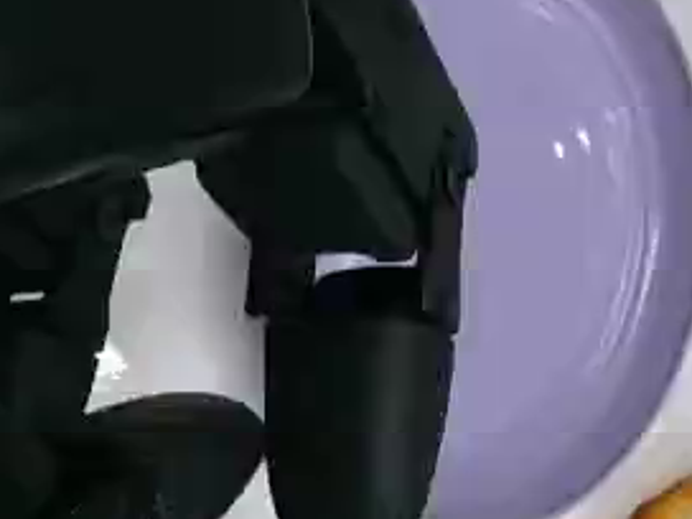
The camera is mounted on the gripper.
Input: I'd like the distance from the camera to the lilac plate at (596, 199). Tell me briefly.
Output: I'd estimate 36.2 cm.
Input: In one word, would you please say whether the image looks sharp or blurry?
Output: Blurry
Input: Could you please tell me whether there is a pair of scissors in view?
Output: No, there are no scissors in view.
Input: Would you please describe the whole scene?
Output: A black robotic gripper fills much of the left side of the view, in front of a shiny purple plate. The surface around the plate is whitish, and part of a golden-brown item shows at the bottom right corner.
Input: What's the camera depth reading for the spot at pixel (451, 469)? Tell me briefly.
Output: 32.6 cm, roughly.
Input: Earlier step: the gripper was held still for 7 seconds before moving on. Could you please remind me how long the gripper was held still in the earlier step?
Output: 7 seconds
